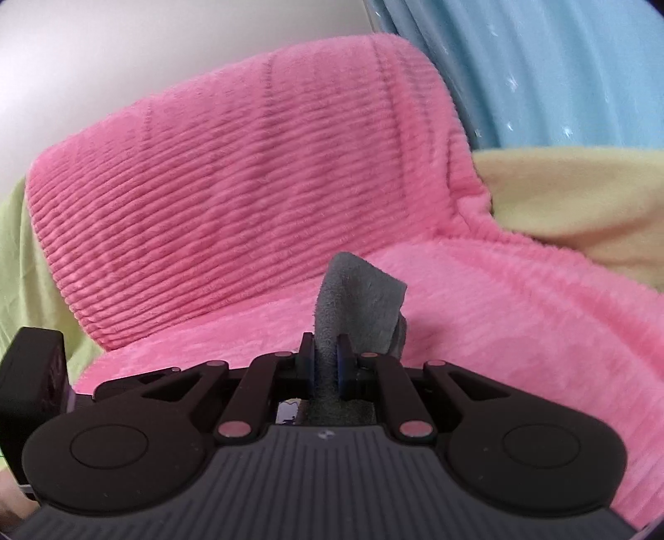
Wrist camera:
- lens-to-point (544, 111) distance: 33.9 cm.
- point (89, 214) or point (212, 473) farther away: Point (89, 214).
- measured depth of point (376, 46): 44.9 cm.
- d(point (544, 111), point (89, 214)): 71.2 cm.
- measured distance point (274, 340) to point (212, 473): 31.8 cm.
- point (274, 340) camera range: 35.3 cm.
